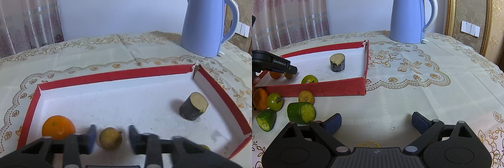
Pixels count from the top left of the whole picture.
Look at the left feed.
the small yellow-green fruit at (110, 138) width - 1.1 inches
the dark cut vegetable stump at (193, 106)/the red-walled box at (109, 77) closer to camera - the dark cut vegetable stump
